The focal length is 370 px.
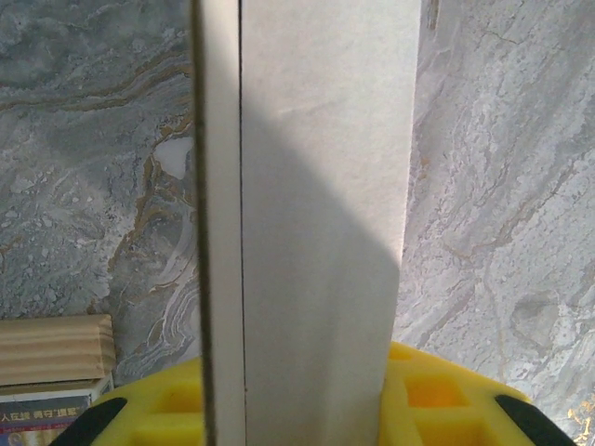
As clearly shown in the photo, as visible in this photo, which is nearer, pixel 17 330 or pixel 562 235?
pixel 17 330

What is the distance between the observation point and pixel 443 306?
204 millimetres

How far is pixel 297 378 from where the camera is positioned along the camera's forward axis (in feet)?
0.208

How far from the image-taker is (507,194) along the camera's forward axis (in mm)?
197

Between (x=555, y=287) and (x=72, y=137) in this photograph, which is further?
(x=555, y=287)

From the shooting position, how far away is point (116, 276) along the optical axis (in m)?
0.188

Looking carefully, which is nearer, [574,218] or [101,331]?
[101,331]

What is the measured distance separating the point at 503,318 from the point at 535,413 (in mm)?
172

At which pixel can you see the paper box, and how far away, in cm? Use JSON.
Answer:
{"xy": [316, 232], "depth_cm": 5.8}

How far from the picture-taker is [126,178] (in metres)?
0.181

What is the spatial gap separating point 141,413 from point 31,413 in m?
0.168

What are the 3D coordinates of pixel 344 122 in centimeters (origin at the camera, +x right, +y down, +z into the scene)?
(0.6, -1.5, 5.5)

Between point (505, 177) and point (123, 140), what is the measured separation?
7.83 inches

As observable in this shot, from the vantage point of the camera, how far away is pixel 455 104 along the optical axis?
188 mm

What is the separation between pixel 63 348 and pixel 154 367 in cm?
4.5

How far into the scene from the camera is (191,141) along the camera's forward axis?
0.591 feet

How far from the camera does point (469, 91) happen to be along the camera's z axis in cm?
18.7

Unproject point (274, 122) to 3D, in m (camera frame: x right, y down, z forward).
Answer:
(-0.004, -0.015, 0.054)
